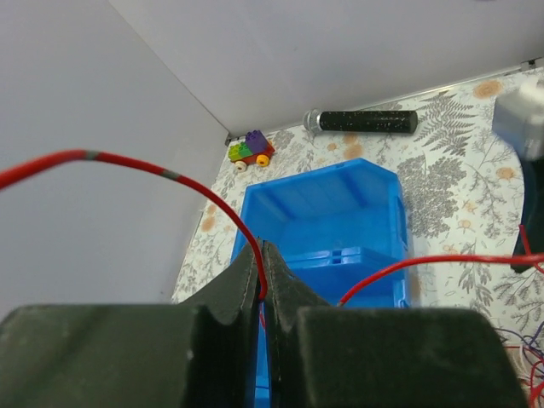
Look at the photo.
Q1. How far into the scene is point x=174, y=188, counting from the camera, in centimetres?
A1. approx. 76.2 cm

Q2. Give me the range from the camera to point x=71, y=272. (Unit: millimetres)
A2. approx. 563 mm

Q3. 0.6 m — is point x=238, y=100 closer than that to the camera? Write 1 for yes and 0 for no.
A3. 0

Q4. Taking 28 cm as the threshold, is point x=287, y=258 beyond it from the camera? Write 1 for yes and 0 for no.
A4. 1

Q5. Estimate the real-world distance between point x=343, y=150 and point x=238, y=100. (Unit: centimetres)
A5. approx. 30.9 cm

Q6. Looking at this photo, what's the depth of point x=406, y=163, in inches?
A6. approx. 22.3 in

